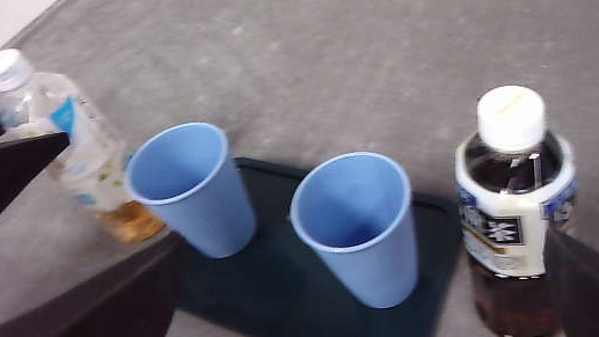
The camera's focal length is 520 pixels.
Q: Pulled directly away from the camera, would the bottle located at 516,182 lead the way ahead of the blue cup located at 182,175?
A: no
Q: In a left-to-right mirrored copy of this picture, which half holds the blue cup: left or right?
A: right
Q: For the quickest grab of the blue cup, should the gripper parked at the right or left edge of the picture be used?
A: left
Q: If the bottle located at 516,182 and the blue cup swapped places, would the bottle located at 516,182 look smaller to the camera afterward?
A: yes
